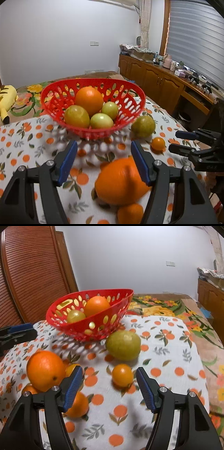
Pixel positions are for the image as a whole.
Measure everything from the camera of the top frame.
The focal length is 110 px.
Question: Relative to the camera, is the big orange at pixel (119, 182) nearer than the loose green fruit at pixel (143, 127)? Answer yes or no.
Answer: Yes

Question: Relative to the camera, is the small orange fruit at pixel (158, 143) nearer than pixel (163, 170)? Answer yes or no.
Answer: No

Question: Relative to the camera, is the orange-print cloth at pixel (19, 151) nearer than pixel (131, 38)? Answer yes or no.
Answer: Yes

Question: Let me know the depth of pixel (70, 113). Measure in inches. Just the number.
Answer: 8.9

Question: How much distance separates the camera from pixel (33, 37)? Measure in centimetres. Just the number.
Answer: 108.9

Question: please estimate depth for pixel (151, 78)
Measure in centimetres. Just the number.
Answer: 154.8

